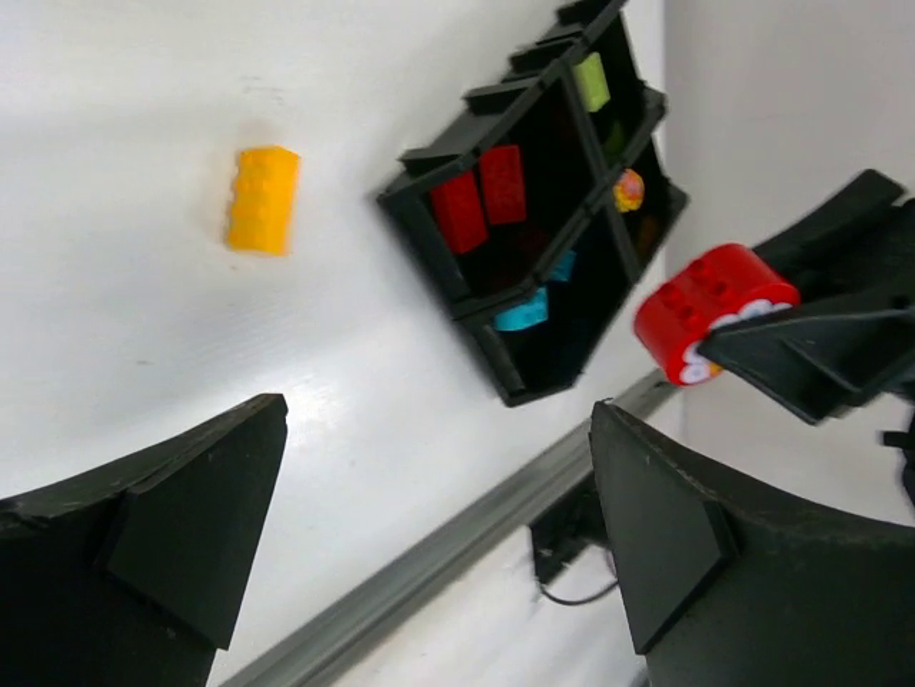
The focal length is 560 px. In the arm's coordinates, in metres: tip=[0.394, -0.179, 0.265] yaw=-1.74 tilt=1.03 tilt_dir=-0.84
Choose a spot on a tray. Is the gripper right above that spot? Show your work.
Tray: pixel (422, 244)
Where the gripper would land: (135, 332)
Error right in the picture ≈ 0.188 m
Error up in the picture ≈ 0.053 m
Picture right, in the arm's axes = (cos(yaw), sin(yaw)) = (cos(-1.74), sin(-1.74)) = (-0.168, -0.986)
Picture up, in the arm's axes = (-sin(yaw), cos(yaw)) = (0.986, -0.168)
Move = error right × picture right + error up × picture up = 0.188 × (-0.168, -0.986) + 0.053 × (0.986, -0.168) = (0.021, -0.194) m
Target = tip + move = (0.394, -0.179) + (0.021, -0.194) = (0.415, -0.373) m
Length of the move = √(0.021² + (-0.194)²) = 0.195 m
Lined up (within 0.02 m)? 0.195 ≥ 0.02, so no
